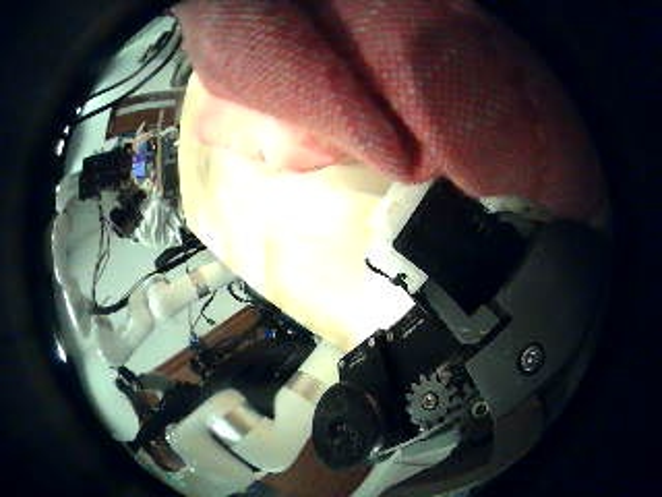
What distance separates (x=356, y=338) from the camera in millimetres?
238

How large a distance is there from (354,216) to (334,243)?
0.046 metres

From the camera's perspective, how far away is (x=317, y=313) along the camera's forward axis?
27.0 cm

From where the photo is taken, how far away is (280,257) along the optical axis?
0.269 meters

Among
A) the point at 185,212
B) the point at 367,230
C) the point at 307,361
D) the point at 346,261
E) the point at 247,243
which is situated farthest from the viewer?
the point at 185,212

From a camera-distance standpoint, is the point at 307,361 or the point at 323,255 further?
the point at 307,361

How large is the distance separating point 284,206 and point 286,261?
0.097 meters

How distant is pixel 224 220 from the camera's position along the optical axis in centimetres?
34.5

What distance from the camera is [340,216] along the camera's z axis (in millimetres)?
179

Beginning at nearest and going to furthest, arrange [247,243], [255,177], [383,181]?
1. [383,181]
2. [255,177]
3. [247,243]

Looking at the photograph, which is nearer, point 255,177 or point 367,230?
point 367,230

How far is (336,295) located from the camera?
22.8 cm

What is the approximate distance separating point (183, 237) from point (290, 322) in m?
1.481

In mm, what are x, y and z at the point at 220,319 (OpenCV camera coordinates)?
(-1136, 815, 1369)

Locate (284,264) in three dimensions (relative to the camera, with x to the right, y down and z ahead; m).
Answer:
(-0.073, 0.035, 0.269)

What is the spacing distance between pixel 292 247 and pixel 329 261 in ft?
0.223

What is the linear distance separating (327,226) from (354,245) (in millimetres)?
41

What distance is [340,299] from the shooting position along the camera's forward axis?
0.743 ft

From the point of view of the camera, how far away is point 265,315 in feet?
1.419

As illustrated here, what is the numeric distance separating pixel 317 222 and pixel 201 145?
428 millimetres

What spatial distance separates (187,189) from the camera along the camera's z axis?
1.554 ft

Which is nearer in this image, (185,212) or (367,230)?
(367,230)

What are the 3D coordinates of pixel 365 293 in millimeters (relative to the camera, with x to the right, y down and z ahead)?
(52, 65, 198)
